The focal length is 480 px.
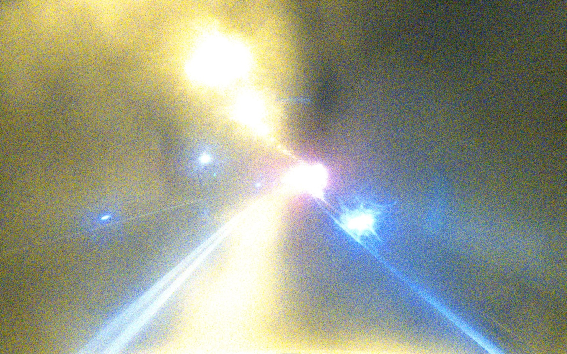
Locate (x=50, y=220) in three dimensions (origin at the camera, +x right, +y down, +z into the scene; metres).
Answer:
(-6.73, 1.26, 13.49)

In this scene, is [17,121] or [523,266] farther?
[17,121]

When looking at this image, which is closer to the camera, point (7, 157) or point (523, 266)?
point (523, 266)

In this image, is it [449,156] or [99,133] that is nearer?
[449,156]

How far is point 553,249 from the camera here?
248 inches

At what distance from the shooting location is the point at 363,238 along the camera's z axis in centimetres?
1180

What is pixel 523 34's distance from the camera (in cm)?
713

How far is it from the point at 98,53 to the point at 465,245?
11140mm

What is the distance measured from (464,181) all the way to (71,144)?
11921mm

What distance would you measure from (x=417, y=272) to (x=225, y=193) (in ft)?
106

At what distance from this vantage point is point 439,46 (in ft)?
33.5

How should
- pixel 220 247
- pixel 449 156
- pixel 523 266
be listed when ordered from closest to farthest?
1. pixel 523 266
2. pixel 220 247
3. pixel 449 156

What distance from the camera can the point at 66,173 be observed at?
14856 millimetres

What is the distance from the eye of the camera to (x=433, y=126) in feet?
38.7

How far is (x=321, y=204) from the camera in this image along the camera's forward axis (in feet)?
83.2

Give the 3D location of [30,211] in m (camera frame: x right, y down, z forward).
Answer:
(-6.75, 0.93, 12.51)

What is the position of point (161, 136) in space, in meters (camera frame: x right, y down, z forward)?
(-6.71, -1.91, 25.23)

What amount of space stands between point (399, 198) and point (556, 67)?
351 inches

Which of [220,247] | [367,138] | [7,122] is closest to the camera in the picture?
[220,247]

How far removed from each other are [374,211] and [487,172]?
392 inches

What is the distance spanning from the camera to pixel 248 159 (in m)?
66.2

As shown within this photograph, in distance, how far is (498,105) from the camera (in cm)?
825

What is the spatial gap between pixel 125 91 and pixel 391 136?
10.2 m
